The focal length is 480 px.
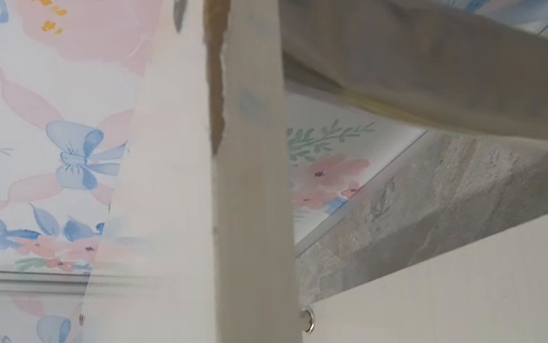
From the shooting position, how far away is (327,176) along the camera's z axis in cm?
65.8

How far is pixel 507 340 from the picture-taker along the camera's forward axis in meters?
0.344

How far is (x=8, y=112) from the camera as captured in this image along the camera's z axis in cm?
50.2

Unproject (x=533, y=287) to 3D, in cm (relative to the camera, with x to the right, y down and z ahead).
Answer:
(17.6, 7.6, 33.4)

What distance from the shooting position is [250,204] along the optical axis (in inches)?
3.22

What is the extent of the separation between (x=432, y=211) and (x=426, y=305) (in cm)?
13.3

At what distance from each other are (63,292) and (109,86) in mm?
548

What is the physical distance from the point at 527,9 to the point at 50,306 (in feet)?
2.779

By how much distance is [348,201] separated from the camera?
0.710m

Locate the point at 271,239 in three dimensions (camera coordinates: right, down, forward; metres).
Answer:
(-0.001, 0.011, 0.080)

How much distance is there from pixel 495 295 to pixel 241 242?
1.109 ft

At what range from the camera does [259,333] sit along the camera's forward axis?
74mm

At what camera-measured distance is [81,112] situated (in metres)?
0.514

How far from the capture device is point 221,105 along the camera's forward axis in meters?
0.087

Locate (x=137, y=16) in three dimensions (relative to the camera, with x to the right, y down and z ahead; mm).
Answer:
(-115, -116, 421)

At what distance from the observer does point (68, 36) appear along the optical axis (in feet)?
1.415
